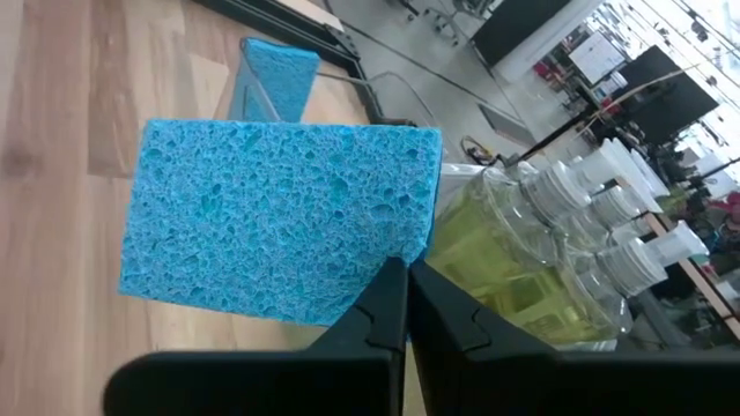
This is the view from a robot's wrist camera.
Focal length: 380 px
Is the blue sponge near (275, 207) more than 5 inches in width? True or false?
false
